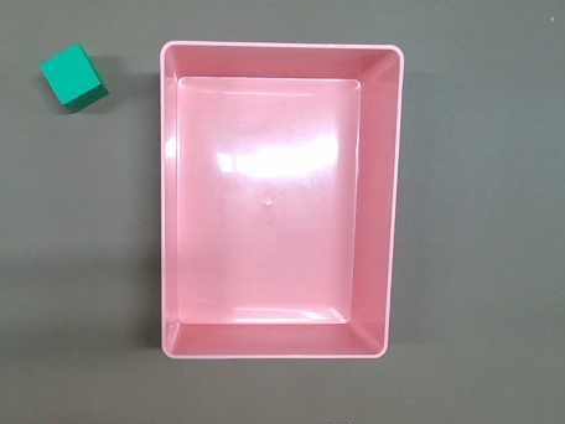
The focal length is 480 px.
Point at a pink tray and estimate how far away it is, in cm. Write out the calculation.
Pixel: (169, 208)
Edge pixels: (281, 44), (281, 357)
Apparent size = 357 - 44 = 313 px
Actual size: about 31.9 cm
Depth = focal length * actual size / apparent size = 480 * 31.9 / 313 = 48.9 cm
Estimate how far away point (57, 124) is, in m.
0.563
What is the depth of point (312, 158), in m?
0.573
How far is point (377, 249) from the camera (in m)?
0.525
